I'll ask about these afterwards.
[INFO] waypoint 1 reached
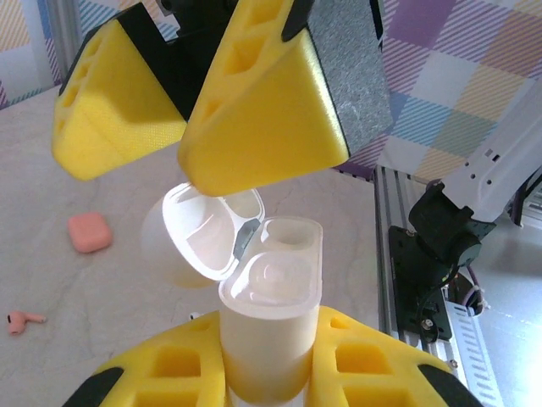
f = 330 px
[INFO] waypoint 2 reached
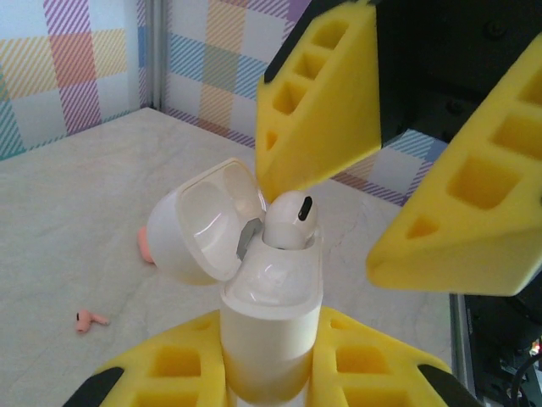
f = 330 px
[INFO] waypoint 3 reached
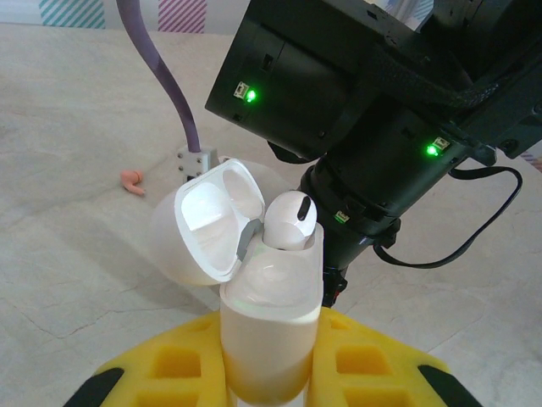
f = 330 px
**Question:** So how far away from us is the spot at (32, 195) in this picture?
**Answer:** 0.300 m

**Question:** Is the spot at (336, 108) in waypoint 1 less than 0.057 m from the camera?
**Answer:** No

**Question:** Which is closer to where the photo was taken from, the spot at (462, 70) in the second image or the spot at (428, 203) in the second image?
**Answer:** The spot at (428, 203) in the second image

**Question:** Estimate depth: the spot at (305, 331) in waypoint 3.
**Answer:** 0.064 m

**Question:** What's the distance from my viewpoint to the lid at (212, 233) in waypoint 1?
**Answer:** 0.074 m

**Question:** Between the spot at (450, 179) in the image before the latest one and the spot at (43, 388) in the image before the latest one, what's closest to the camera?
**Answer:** The spot at (450, 179) in the image before the latest one

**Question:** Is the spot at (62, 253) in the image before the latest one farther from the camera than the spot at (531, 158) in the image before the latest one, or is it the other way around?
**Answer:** The spot at (62, 253) in the image before the latest one

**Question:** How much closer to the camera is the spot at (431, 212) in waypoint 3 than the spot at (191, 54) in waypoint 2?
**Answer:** 0.322 m

